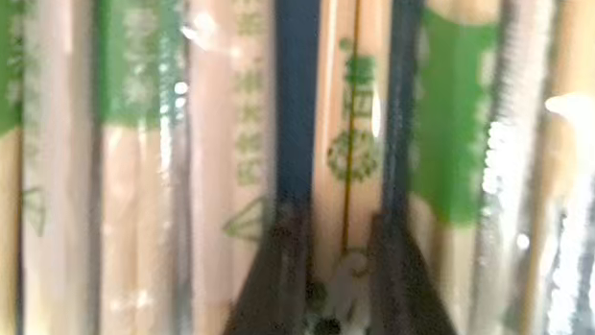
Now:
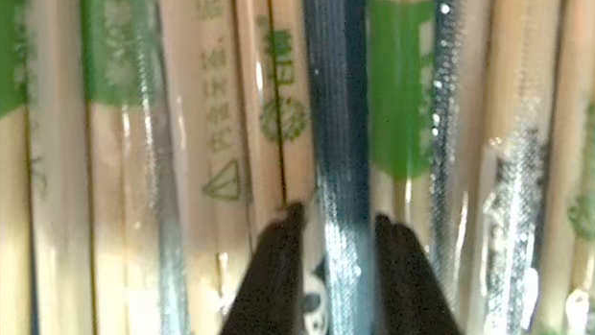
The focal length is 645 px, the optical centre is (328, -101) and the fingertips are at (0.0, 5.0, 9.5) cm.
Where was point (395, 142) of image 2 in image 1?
[441, 181]
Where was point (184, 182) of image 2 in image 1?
[202, 219]
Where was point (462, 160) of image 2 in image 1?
[517, 210]
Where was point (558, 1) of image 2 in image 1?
out of view
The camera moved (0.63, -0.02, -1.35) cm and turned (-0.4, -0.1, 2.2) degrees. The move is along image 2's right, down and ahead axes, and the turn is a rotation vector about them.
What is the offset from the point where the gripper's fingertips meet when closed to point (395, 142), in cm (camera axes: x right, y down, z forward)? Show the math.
Same point in image 1: (441, 181)
Lens distortion: small
With the camera's turn undone = (441, 181) rotated by (0.4, 0.1, -2.2) degrees = (452, 171)
Shift in x = 452 - 395 = 57 px
Pixels from centre = 452 - 328 = 124 px
Depth = (focal length × move right - pixels from centre × move ahead) / shift = (645 × 0.63 - 124 × (-1.35)) / 57 = (406.35 - (-167.4)) / 57 = 573.75 / 57 = 10.1 cm
Right of the camera ≈ 1.1 cm
Down from the camera ≈ 3.6 cm
From the fingertips = (right, down, depth) - fingertips = (1.1, 3.6, 10.1) - (0.0, 5.0, 9.5) = (1.1, -1.4, 0.6) cm
Between the fingers? maybe
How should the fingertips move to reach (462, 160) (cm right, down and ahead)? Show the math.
Same point in image 1: (517, 210)
Lens distortion: small
With the camera's turn undone = (517, 210) rotated by (0.4, 0.1, -2.2) degrees = (529, 197)
Shift in x = 529 - 462 = 67 px
Pixels from centre = 529 - 328 = 201 px
Depth = (focal length × move right - pixels from centre × move ahead) / shift = (645 × 0.63 - 201 × (-1.35)) / 67 = (406.35 - (-271.35)) / 67 = 677.7 / 67 = 10.1 cm
Right of the camera ≈ 2.1 cm
Down from the camera ≈ 3.8 cm
From the fingertips = (right, down, depth) - fingertips = (2.1, 3.8, 10.1) - (0.0, 5.0, 9.5) = (2.1, -1.2, 0.6) cm
Between the fingers? maybe
